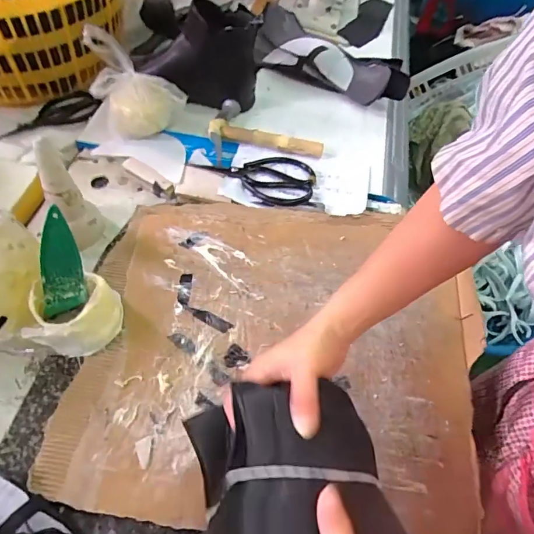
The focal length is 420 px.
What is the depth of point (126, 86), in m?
0.591
